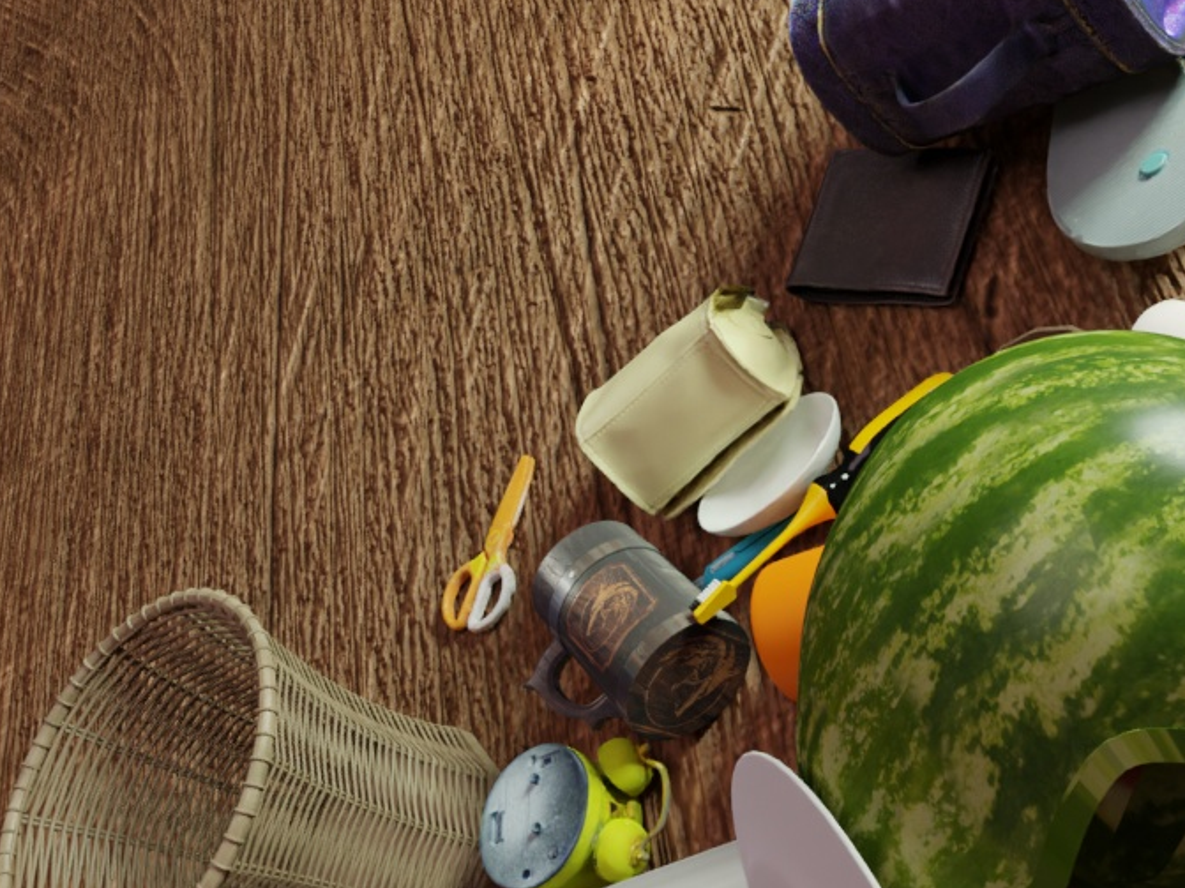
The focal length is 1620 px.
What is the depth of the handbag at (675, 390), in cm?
96.0
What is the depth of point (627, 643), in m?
0.867
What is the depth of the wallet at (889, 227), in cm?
96.8
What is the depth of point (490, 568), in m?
1.062
